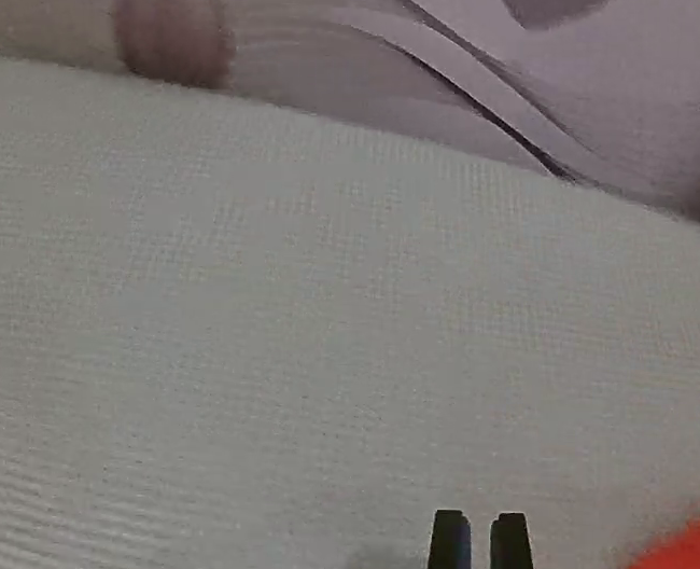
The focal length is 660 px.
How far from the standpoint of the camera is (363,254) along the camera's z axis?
215mm

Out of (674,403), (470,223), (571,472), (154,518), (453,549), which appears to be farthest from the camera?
(470,223)

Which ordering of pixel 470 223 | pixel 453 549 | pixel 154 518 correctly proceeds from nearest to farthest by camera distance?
pixel 453 549, pixel 154 518, pixel 470 223

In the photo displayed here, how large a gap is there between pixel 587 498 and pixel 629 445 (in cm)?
2.5

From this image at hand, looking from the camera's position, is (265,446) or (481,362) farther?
(481,362)

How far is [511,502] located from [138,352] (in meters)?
0.11

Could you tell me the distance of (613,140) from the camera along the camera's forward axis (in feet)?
0.87

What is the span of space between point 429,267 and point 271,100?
11.7 centimetres

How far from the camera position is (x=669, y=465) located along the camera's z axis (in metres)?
0.17

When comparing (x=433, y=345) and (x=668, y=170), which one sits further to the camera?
(x=668, y=170)

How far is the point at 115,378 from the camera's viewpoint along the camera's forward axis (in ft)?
0.55

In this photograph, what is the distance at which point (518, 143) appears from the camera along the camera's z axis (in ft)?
0.92

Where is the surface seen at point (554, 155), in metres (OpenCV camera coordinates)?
(0.089, -0.059, 0.281)

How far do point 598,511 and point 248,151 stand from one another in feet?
0.58

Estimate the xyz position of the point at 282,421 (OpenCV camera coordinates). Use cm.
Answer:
(-1.8, 3.5, 16.6)

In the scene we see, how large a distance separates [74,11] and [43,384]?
0.19m

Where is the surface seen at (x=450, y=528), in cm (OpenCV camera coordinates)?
(1.7, 4.4, 11.2)

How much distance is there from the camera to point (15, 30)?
0.908 feet

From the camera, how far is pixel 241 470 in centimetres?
15.5

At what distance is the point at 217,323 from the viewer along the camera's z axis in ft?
0.61

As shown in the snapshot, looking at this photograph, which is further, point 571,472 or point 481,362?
point 481,362

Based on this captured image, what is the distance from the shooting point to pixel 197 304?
0.626 ft

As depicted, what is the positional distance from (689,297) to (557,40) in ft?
0.38
